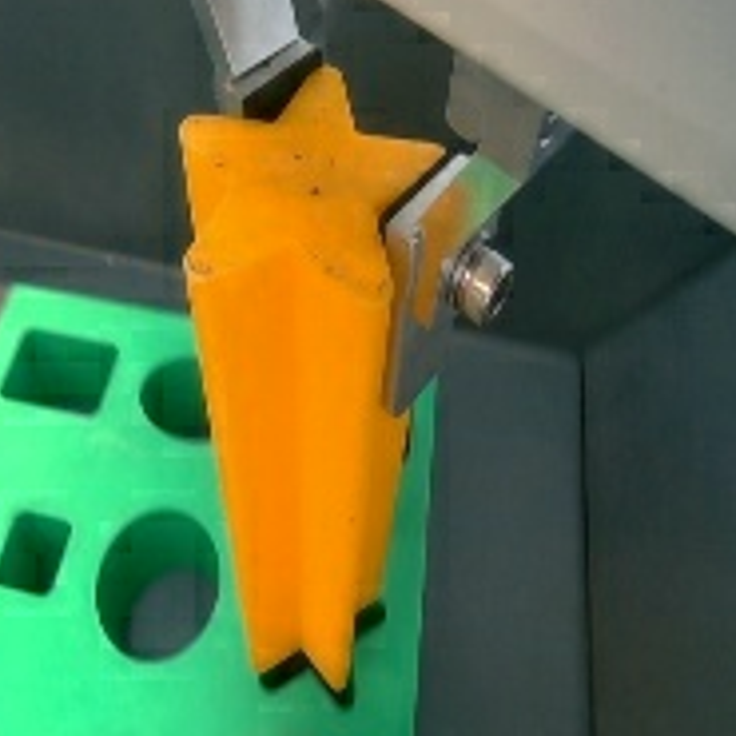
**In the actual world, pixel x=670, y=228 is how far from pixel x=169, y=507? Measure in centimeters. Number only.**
28.4

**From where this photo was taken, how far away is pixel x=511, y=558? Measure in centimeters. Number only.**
33.1

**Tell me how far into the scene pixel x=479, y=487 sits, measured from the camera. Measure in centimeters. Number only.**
35.0

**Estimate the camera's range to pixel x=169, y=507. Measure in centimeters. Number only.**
27.1

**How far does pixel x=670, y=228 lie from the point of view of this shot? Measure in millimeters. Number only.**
354

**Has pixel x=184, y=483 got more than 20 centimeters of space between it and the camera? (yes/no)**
Yes.

